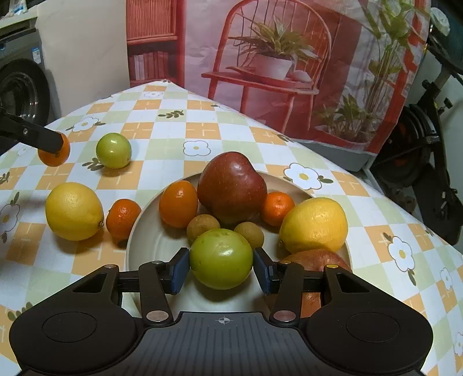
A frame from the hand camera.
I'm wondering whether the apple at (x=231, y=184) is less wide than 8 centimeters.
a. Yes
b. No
a
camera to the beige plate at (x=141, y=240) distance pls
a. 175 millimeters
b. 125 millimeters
a
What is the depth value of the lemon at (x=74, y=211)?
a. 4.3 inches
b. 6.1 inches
b
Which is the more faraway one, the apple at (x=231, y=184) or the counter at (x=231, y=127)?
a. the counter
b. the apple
a
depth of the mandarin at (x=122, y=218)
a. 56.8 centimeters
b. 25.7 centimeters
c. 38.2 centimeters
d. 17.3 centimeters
d
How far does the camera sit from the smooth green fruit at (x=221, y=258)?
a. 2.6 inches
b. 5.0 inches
b
